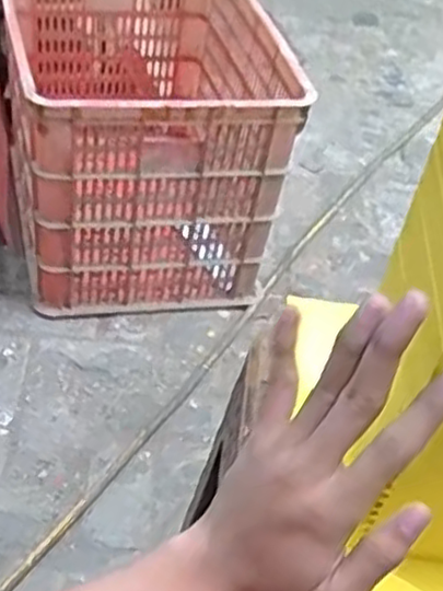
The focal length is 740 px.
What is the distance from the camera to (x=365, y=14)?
2739 mm

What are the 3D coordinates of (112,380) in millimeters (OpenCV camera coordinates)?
(-182, 140, 1206)

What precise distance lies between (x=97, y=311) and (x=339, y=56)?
1.46 metres

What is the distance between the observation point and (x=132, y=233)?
1.26 m

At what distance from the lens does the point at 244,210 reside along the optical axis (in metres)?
1.28

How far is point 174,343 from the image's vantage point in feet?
4.25

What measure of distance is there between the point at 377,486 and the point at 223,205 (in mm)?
979

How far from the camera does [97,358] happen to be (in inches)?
49.04

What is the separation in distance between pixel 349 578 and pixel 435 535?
5.15 inches

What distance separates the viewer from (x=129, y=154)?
1160mm

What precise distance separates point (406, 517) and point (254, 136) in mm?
936

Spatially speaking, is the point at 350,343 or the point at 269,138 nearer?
the point at 350,343

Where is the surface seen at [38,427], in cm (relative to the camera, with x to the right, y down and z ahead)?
(-28.0, 19.9, 109.3)

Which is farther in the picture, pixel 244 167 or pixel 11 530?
pixel 244 167

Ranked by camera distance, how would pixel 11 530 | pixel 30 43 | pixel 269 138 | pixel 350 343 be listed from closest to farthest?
pixel 350 343
pixel 11 530
pixel 269 138
pixel 30 43

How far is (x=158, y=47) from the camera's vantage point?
1.73 metres

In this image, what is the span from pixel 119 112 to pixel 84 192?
5.40 inches

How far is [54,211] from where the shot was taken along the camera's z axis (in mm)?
1198

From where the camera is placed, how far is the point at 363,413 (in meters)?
0.32

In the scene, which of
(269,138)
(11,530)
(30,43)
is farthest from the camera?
(30,43)

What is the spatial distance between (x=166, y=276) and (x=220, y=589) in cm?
100.4

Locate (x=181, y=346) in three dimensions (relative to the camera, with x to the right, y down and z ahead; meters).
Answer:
(-0.072, 0.091, 1.287)

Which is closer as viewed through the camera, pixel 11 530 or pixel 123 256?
pixel 11 530
